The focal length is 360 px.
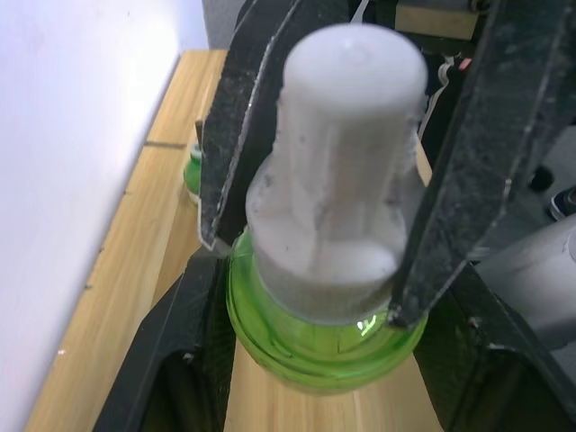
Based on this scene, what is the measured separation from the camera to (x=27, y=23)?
22.5cm

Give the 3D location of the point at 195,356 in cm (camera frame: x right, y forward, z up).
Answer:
(-1.5, 5.8, -2.3)

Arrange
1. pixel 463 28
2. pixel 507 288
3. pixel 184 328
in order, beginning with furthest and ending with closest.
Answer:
pixel 507 288 → pixel 463 28 → pixel 184 328

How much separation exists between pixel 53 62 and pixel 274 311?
275mm

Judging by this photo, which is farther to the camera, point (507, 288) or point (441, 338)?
point (507, 288)

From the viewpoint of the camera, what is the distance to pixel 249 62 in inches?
2.46

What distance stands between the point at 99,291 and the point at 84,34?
20.7 cm

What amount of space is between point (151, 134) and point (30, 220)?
197mm

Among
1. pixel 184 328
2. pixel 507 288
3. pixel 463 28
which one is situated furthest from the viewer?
pixel 507 288

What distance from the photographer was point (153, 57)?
421 millimetres

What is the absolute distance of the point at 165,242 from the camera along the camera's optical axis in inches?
11.57

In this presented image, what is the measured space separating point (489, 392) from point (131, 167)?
362 mm

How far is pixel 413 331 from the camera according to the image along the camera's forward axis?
69 millimetres

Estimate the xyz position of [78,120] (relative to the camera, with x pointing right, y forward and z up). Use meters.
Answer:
(-0.163, 0.275, 0.075)

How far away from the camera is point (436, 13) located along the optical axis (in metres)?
0.094

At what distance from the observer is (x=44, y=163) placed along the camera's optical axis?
0.772 feet

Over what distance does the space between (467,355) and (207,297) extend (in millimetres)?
47

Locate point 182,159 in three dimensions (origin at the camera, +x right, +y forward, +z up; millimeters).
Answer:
(-108, 365, 58)

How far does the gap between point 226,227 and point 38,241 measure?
21.8 centimetres

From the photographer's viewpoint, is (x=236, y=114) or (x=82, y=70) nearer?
(x=236, y=114)

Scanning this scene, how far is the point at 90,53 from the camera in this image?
0.293 m

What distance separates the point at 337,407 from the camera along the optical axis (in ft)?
0.676

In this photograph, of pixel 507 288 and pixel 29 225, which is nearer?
pixel 29 225
